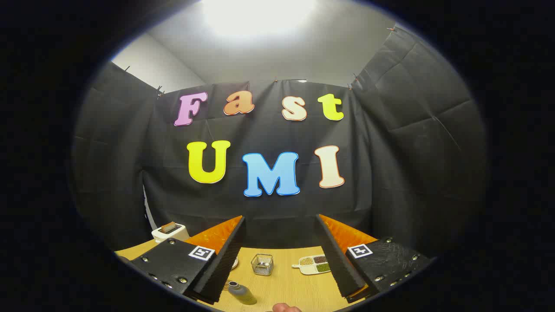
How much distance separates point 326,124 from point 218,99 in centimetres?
78.3

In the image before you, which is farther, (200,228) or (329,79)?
(329,79)

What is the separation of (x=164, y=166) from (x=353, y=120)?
138.4 cm

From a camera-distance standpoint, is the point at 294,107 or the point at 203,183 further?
the point at 294,107

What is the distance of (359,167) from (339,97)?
618 mm

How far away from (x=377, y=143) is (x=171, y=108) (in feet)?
5.110

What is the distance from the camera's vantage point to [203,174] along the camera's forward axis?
0.775 m

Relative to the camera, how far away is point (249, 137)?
0.828 meters

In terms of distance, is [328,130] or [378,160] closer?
[378,160]

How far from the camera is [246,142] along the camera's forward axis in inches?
32.35

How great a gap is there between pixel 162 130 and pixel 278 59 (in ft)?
5.850

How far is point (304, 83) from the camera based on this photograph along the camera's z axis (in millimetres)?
918

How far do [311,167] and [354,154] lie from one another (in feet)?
0.993

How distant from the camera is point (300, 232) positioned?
29.20 inches

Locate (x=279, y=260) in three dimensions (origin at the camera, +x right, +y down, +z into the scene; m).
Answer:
(-0.006, 0.538, 0.516)

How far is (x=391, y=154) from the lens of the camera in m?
0.627

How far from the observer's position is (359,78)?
2.608 ft

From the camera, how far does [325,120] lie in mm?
872

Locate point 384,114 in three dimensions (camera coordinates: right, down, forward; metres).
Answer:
(0.618, -0.320, 0.632)

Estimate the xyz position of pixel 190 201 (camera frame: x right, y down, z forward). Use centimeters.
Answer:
(-57.6, 28.9, 74.1)

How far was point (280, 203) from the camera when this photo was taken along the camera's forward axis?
0.769 metres
